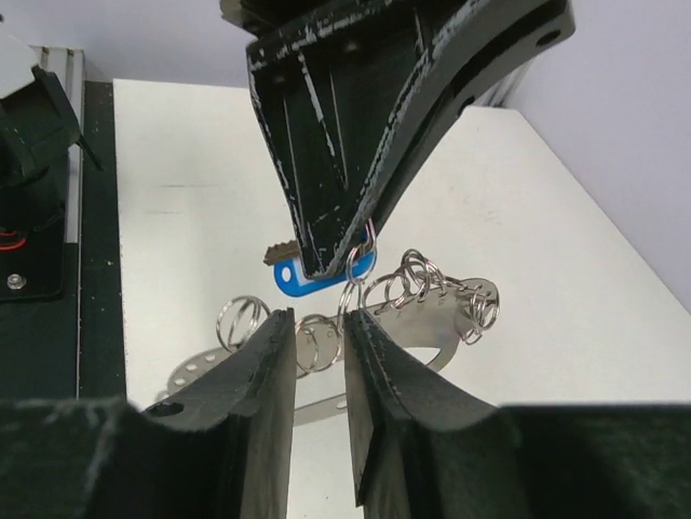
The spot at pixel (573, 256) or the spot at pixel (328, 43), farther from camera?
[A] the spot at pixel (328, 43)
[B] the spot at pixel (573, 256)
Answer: B
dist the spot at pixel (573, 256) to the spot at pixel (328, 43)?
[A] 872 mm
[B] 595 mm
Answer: B
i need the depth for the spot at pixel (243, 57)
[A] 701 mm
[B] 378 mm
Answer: A
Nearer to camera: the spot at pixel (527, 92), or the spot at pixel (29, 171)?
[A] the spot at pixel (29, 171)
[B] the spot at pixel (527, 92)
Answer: A
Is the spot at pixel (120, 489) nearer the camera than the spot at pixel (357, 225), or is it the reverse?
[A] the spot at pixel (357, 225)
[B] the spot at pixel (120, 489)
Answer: B
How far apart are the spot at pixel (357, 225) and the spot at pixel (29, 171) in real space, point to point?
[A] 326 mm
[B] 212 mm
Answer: A
